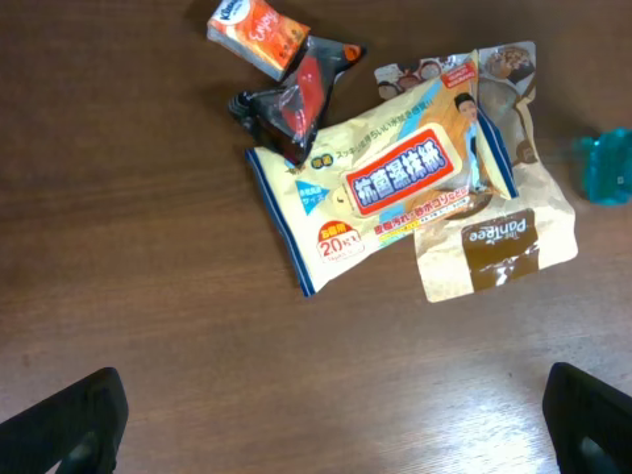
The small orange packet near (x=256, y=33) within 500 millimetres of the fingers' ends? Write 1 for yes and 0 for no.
1

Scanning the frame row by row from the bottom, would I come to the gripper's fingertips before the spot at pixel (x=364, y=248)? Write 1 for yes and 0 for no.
1

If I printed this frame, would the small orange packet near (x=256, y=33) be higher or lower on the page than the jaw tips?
higher

